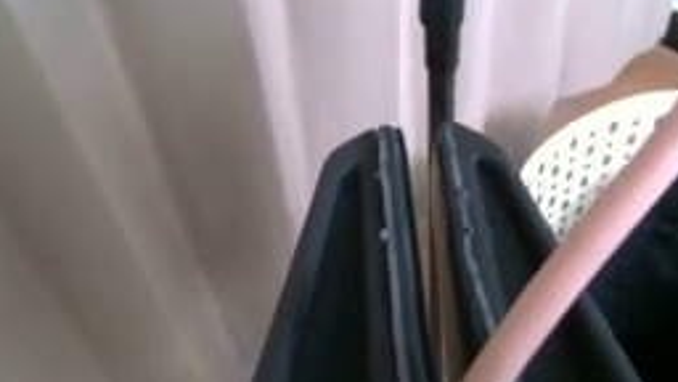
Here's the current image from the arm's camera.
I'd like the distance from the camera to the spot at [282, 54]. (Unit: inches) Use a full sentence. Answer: The distance between the camera and the spot at [282, 54] comes out to 38 inches.
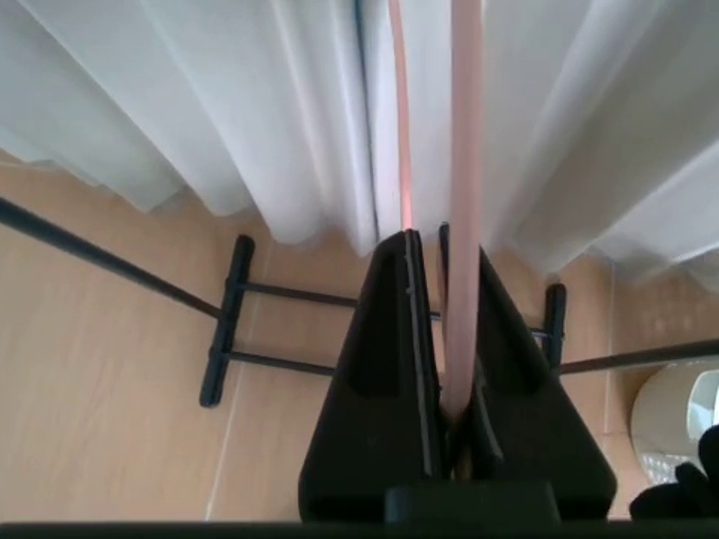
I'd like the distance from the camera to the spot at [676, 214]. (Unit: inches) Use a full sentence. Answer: The distance between the camera and the spot at [676, 214] comes out to 34 inches.
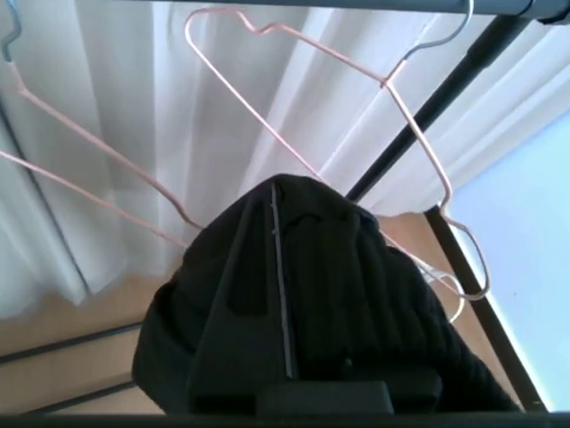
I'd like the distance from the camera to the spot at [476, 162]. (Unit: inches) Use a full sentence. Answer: The distance between the camera and the spot at [476, 162] comes out to 54 inches.
